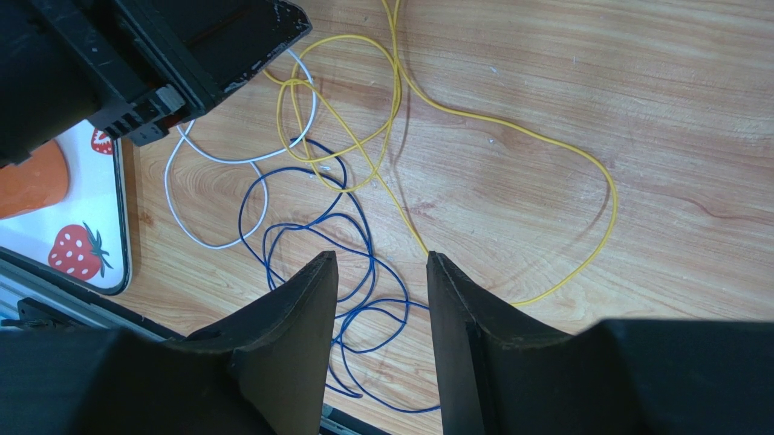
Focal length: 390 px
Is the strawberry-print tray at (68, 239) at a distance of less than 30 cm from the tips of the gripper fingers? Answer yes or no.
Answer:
no
